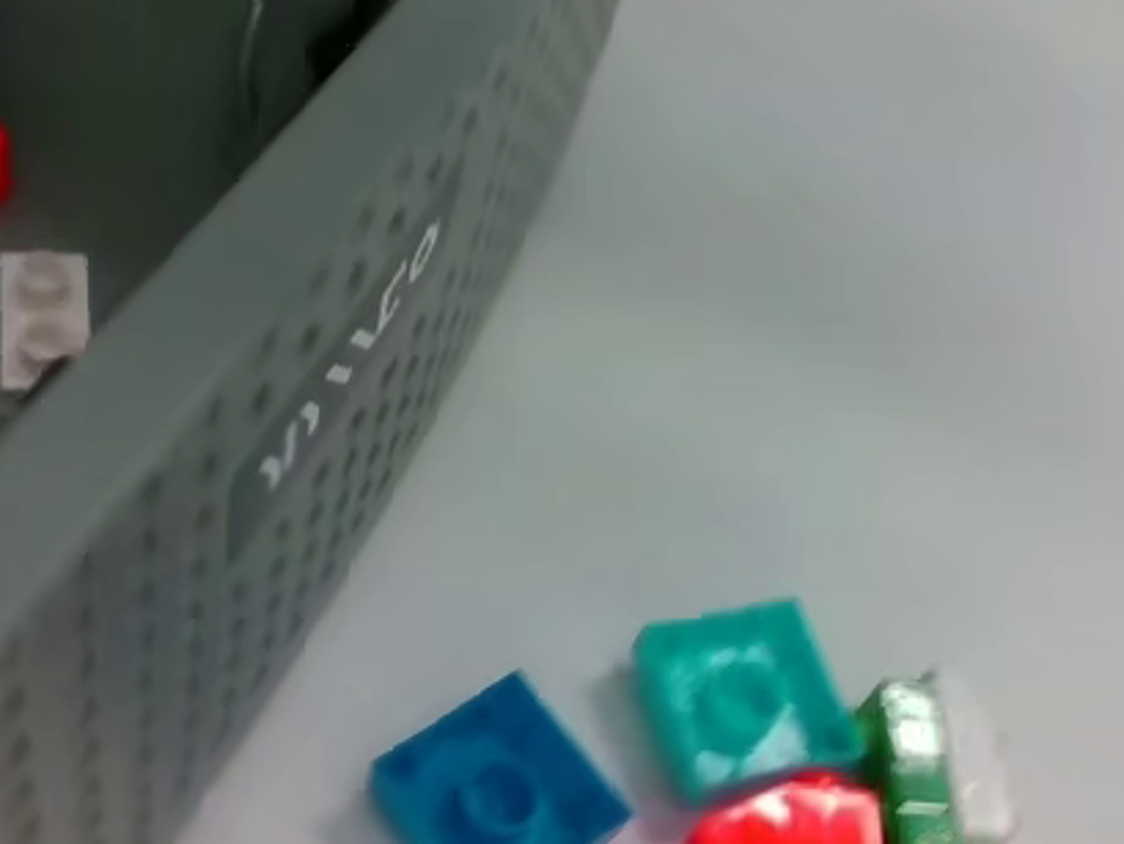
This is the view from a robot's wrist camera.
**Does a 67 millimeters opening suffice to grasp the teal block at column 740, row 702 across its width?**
yes

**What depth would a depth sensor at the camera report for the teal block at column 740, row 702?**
295 millimeters

